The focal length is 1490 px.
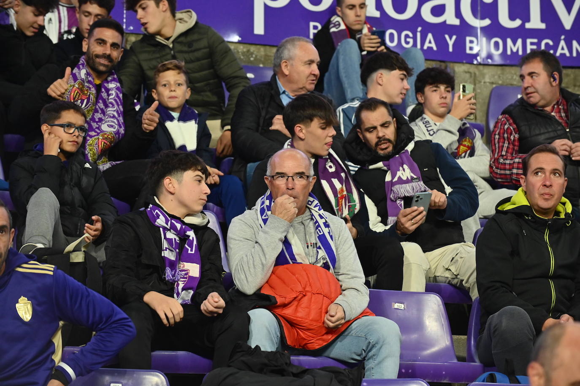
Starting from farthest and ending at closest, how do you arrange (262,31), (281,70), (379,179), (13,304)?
1. (262,31)
2. (281,70)
3. (379,179)
4. (13,304)

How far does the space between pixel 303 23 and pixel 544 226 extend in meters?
5.66

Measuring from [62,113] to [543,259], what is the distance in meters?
2.60

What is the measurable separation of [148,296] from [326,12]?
6.80 m

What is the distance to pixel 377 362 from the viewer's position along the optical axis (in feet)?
18.2

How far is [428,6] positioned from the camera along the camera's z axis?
1235 centimetres

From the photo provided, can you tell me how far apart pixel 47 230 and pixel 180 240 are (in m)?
0.70

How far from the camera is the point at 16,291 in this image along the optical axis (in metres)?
4.67

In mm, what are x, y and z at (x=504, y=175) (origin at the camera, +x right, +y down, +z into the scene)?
(1348, -108, 9383)

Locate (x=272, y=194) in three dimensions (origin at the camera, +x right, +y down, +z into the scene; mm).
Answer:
(-74, 5, 6437)

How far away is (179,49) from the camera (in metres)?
10.4

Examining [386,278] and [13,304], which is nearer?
[13,304]

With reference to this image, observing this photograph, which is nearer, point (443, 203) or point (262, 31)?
point (443, 203)

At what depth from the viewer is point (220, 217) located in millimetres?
8422

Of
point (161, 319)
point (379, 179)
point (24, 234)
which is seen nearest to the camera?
point (161, 319)

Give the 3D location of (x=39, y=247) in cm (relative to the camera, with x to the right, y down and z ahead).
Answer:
(-104, 22, 616)

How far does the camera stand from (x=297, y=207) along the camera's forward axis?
6316mm

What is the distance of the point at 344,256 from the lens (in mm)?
6289

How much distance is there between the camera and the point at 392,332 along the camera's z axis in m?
5.61

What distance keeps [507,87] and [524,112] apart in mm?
2788

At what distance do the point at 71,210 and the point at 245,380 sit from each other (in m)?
2.83

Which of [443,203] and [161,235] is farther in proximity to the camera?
[443,203]

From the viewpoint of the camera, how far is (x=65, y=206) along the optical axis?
729 cm
